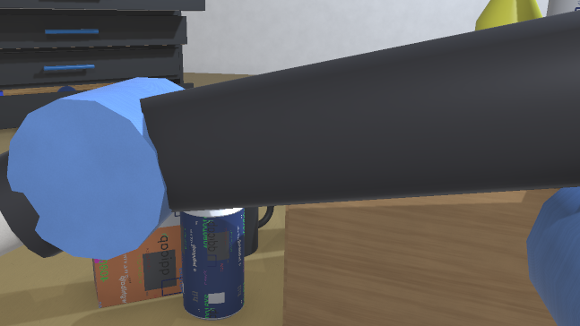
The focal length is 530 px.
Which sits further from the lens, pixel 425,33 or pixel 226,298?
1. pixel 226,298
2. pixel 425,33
2.
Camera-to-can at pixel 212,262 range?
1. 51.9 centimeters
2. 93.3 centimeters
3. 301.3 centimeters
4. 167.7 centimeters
1.
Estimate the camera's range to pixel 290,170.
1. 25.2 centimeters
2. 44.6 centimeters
1.
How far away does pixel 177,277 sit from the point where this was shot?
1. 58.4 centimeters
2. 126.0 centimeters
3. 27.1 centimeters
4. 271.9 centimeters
1.
